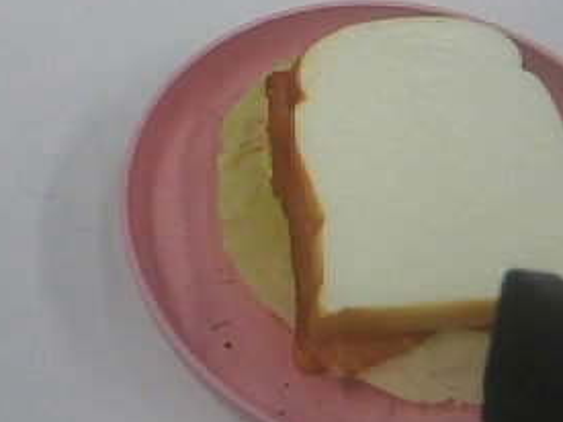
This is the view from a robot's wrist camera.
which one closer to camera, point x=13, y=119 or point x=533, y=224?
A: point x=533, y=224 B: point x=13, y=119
A: point x=533, y=224

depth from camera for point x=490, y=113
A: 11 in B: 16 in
B: 16 in

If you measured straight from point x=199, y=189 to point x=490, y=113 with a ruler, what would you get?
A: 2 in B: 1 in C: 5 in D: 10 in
C: 5 in

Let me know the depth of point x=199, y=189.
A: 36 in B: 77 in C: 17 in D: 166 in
C: 17 in

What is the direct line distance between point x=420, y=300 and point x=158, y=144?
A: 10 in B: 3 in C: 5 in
C: 5 in

